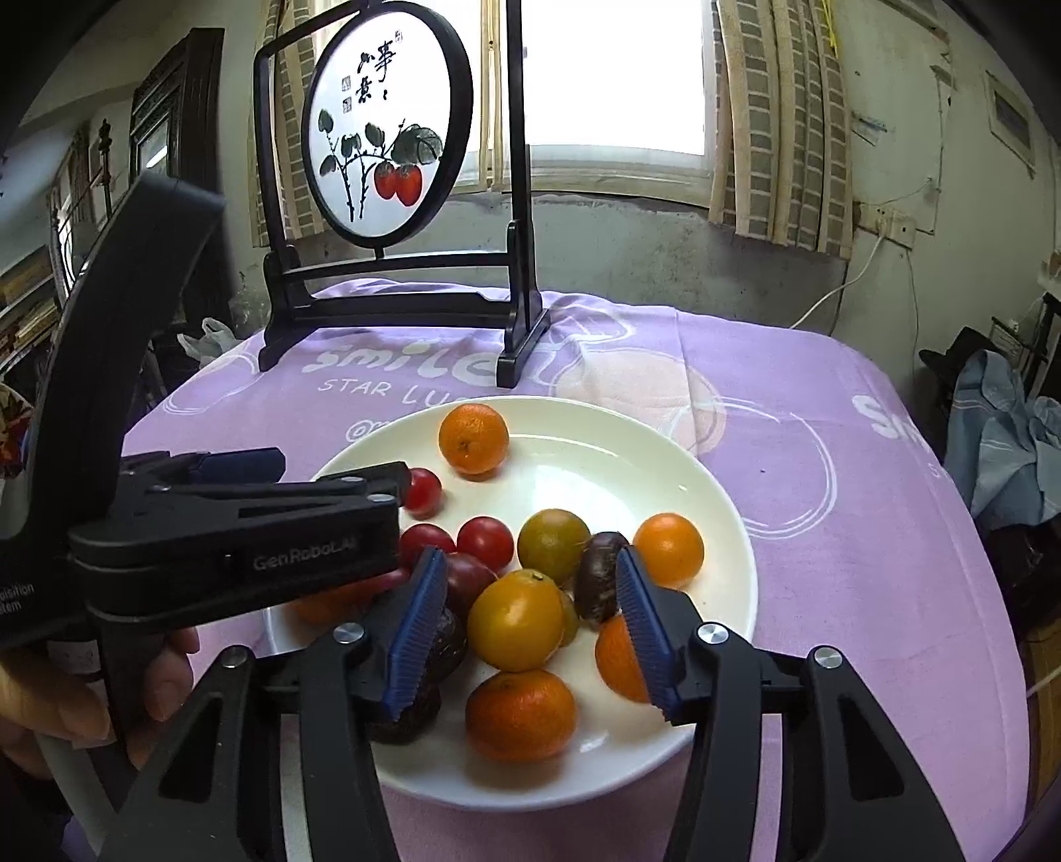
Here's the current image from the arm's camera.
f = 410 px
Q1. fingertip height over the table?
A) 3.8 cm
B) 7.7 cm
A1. B) 7.7 cm

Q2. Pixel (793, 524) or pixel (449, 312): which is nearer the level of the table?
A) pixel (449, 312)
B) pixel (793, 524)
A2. B) pixel (793, 524)

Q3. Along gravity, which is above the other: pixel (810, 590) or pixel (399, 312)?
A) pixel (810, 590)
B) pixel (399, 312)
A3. B) pixel (399, 312)

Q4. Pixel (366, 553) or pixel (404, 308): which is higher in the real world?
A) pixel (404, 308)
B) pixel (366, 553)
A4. B) pixel (366, 553)

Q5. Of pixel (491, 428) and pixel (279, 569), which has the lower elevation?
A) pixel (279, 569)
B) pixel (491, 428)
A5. B) pixel (491, 428)

